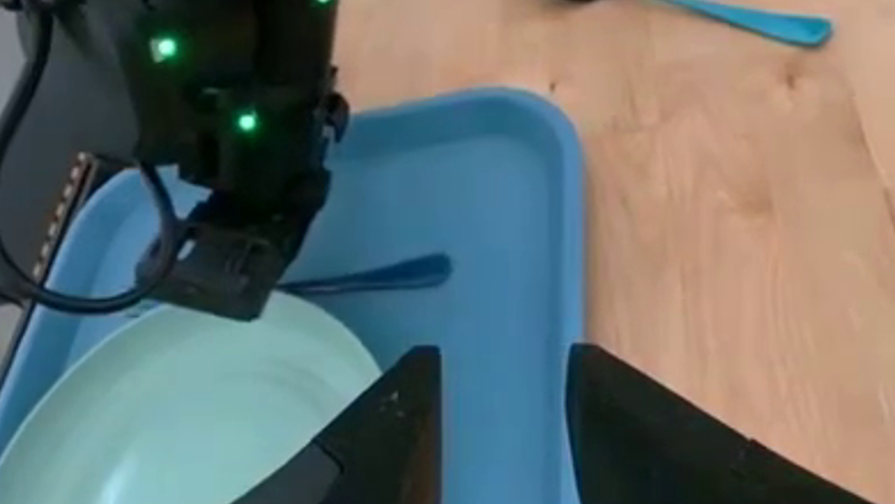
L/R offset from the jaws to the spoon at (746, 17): Right: 16.0 centimetres
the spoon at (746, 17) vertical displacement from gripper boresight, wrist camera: Up: 4.2 centimetres
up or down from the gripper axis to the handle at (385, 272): Down
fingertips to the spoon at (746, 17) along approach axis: 34.2 centimetres
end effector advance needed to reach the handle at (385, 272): 29.5 centimetres
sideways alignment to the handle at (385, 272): Left: 4.3 centimetres
